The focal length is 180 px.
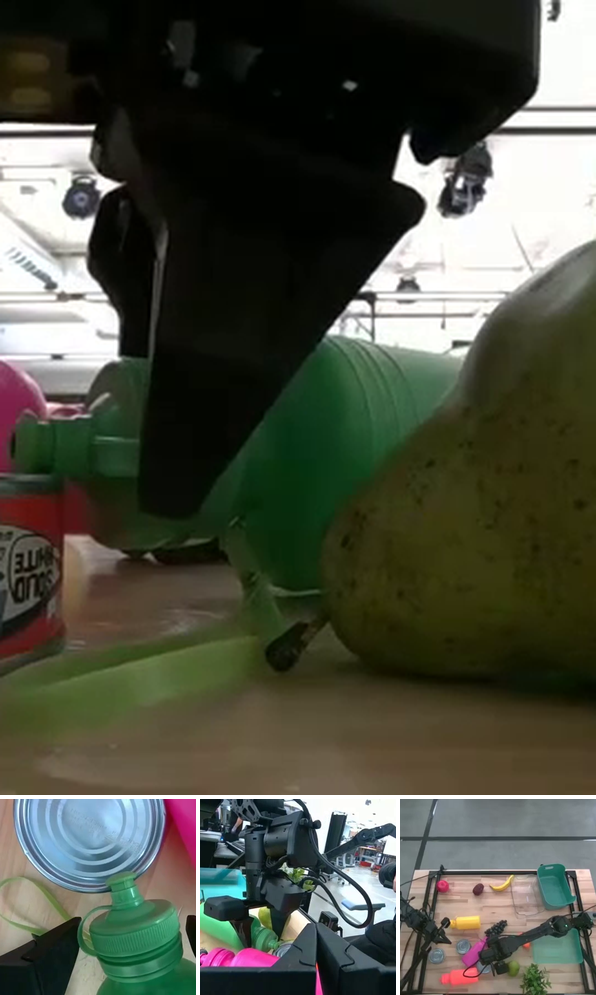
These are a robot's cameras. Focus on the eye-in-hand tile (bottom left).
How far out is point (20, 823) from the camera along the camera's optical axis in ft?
0.332

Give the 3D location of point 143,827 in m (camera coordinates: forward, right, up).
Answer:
(0.097, 0.026, 0.039)

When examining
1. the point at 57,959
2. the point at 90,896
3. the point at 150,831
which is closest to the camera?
the point at 57,959

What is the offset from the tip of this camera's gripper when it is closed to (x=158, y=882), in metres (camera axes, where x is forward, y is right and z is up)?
(0.023, 0.021, 0.029)

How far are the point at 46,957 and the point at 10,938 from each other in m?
0.091

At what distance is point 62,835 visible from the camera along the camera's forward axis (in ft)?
0.335

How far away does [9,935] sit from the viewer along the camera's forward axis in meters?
0.145

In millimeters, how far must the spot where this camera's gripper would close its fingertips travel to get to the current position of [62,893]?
63

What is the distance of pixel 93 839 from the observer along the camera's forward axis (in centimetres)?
10.2

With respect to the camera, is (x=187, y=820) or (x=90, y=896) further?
(x=90, y=896)

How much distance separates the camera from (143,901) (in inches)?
3.89

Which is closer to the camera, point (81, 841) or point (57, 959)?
point (57, 959)

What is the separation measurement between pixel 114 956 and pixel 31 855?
2.80 inches

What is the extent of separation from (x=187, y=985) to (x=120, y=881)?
0.205 feet

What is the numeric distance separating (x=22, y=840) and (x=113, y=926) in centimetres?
6.8

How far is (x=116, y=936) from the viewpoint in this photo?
87 millimetres

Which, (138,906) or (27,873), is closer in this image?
(138,906)

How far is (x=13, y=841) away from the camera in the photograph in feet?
0.441

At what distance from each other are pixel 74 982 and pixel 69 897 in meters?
0.070

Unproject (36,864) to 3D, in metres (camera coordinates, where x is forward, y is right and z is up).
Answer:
(0.106, -0.034, 0.018)

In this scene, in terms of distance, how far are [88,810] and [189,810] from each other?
53 millimetres

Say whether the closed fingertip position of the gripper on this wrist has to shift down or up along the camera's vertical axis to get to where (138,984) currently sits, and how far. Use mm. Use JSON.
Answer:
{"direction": "down", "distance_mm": 27}

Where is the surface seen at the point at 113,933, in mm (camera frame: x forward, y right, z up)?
(89, 8, -18)

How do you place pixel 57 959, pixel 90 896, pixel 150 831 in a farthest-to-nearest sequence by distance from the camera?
pixel 90 896 → pixel 150 831 → pixel 57 959

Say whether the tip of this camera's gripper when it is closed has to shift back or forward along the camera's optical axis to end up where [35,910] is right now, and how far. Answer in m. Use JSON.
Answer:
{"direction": "forward", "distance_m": 0.033}

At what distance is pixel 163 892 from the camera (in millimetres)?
131

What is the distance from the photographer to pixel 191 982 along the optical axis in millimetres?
83
